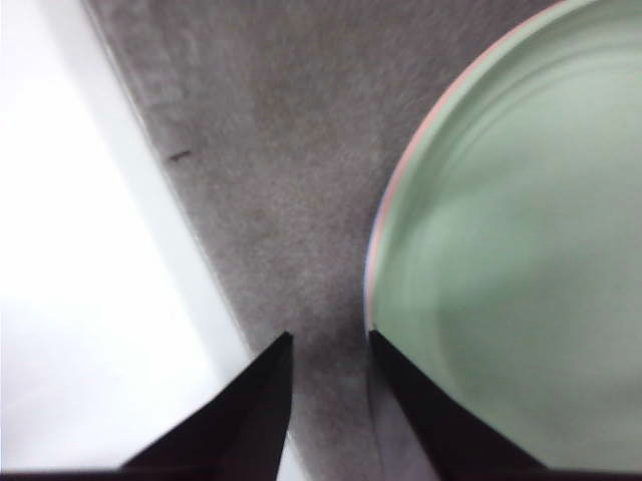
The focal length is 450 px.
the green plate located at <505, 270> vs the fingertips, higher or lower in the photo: higher
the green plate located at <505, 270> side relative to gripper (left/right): right
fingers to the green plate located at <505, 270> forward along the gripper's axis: 5.8 centimetres
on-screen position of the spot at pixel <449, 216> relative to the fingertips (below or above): above
